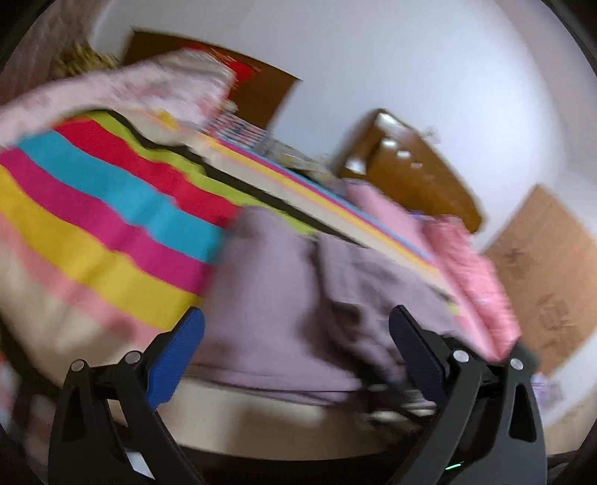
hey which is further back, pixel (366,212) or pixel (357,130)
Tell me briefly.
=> Between pixel (357,130) and pixel (366,212), the one that lies farther from the camera is pixel (357,130).
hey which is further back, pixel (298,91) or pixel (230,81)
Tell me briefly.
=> Between pixel (230,81) and pixel (298,91), the one that lies farther from the camera is pixel (298,91).
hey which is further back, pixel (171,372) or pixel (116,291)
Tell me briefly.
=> Between pixel (116,291) and pixel (171,372), the one that lies farther from the camera is pixel (116,291).
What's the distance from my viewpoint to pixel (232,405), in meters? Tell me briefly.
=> From where the picture was taken, pixel (232,405) is about 0.141 m away.
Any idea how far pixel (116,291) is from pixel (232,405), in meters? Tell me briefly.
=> The real-world distance between pixel (116,291) and pixel (232,405) is approximately 0.132 m.
